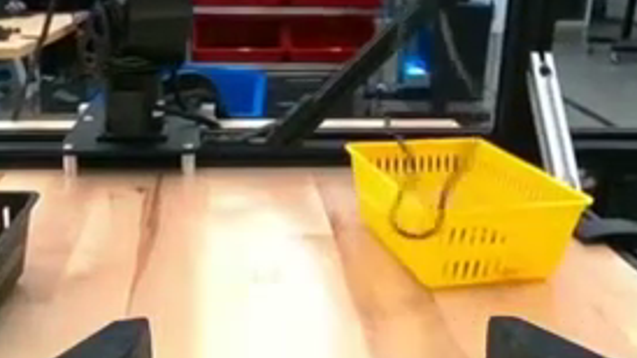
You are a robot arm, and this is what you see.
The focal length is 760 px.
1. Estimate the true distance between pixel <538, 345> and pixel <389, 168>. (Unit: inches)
About 19.8 in, straight-line.
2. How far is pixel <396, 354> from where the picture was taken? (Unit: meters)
Roughly 0.398 m from the viewpoint.
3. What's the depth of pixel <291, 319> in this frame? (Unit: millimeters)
That's 429 mm.
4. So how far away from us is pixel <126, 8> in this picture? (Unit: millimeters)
632 mm from the camera.
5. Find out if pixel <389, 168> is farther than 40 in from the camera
No
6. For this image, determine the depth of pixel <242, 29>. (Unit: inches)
I'd estimate 153.4 in.
